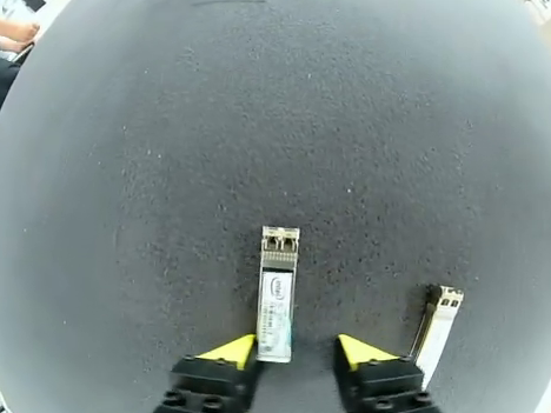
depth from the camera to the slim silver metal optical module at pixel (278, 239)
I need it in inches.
3.7 in
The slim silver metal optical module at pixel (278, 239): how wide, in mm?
13 mm
